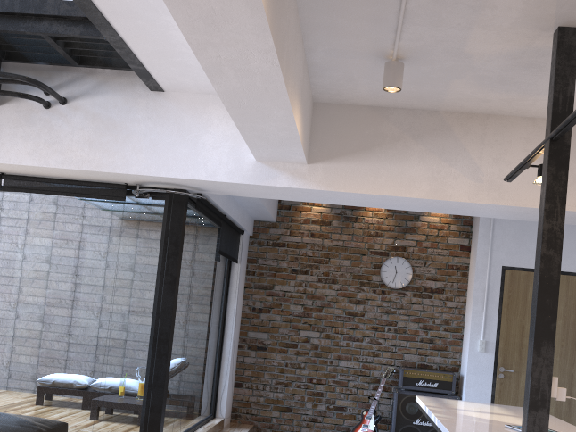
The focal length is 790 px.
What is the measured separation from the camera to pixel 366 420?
332 inches

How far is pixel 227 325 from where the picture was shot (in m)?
8.57

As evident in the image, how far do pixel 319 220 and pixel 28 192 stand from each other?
3.80 meters

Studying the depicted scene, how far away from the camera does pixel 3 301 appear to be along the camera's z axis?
21.7 ft

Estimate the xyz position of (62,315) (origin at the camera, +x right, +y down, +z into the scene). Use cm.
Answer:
(-184, 81, 637)

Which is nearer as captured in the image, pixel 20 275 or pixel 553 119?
pixel 553 119

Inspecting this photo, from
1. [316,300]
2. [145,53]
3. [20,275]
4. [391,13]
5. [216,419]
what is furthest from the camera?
[316,300]

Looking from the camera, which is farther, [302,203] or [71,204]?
[302,203]

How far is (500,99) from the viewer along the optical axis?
5.13 meters

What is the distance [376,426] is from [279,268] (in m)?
2.07

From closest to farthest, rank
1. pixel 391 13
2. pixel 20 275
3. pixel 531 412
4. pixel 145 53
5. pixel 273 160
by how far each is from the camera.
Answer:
pixel 531 412 < pixel 391 13 < pixel 145 53 < pixel 273 160 < pixel 20 275

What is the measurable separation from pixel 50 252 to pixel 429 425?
4.38 metres

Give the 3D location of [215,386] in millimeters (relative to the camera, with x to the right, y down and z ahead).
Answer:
(-785, 1844, 8429)

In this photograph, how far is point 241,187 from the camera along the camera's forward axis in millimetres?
5759

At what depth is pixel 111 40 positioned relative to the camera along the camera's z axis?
4696 millimetres

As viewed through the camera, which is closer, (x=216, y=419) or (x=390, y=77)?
(x=390, y=77)

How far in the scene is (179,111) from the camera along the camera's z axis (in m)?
5.67

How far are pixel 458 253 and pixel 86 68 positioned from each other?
15.9ft

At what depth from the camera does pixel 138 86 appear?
572 cm

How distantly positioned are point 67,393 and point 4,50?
2.67 meters

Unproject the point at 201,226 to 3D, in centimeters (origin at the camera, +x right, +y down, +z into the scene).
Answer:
(-77, 9, 698)

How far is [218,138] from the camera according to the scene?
5.62 metres

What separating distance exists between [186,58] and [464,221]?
4.93 metres
